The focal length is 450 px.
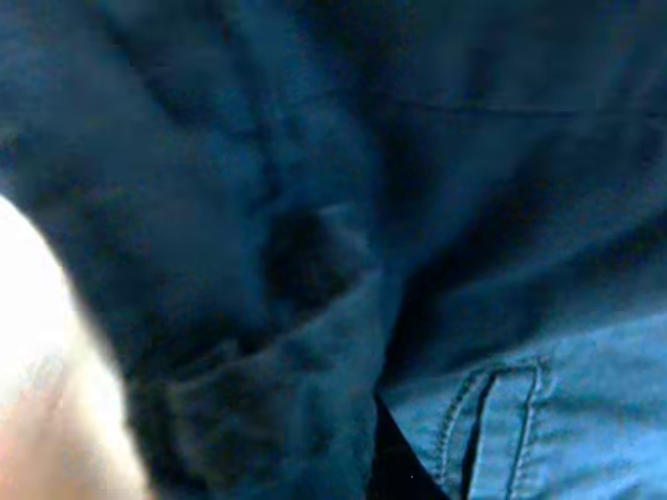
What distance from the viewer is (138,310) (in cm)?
8.7

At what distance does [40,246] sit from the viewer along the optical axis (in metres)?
0.074

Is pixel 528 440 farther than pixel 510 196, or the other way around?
pixel 528 440

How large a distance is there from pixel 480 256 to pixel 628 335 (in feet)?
0.177

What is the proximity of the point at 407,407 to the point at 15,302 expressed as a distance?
91 mm

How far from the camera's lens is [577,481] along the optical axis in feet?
0.496

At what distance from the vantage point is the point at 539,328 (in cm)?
11.8

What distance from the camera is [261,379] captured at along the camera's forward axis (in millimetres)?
94

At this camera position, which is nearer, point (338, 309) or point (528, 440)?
point (338, 309)

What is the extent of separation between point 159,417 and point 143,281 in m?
0.030

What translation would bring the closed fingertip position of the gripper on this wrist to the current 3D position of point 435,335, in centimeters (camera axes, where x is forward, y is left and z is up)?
(1.9, -2.7, 1.2)

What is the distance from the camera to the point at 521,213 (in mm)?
112

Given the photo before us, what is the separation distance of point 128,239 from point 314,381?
0.046 meters

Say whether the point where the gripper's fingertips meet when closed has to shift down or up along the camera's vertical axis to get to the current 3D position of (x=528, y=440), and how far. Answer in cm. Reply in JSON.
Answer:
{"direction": "down", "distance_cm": 2.2}

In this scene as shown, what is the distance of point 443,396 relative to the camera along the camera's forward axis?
11.9 cm

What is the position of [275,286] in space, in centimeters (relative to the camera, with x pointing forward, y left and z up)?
(9.7, 1.2, -0.8)

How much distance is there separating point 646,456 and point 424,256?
116mm

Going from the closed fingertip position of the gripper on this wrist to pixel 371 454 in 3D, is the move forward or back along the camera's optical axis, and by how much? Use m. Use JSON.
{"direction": "back", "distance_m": 0.031}

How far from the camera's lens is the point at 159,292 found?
8.7 centimetres

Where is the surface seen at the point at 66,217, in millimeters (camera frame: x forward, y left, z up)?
(75, 45, 5)

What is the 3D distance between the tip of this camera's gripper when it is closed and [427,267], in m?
0.044

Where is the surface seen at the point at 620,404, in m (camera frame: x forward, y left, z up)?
(0.139, -0.089, -0.048)

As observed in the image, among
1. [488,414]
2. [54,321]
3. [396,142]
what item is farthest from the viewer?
[488,414]

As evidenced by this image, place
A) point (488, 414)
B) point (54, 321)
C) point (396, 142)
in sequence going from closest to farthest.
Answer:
point (54, 321) < point (396, 142) < point (488, 414)

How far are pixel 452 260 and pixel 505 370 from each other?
34 mm

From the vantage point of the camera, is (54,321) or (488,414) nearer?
(54,321)

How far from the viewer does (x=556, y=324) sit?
11.9 centimetres
